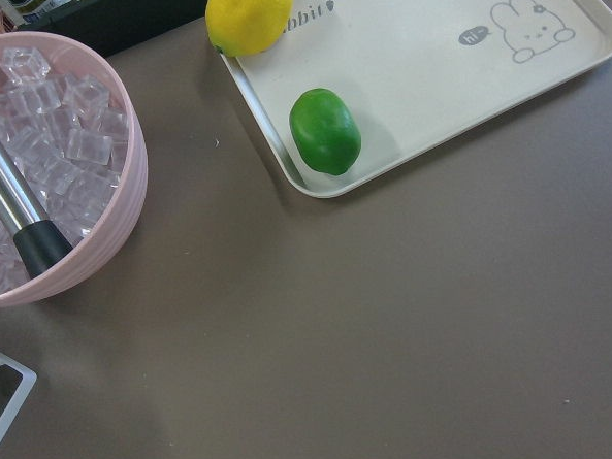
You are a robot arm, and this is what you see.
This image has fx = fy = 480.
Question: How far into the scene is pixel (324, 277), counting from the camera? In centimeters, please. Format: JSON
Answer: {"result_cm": 36.0}

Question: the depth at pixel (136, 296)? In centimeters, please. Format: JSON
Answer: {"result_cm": 37.0}

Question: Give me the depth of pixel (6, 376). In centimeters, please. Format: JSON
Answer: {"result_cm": 35.3}

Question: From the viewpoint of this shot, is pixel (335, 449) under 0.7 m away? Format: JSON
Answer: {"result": true}

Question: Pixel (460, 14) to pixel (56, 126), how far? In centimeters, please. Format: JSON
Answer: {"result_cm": 34.6}

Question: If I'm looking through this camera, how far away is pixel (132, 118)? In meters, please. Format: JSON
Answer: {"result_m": 0.307}

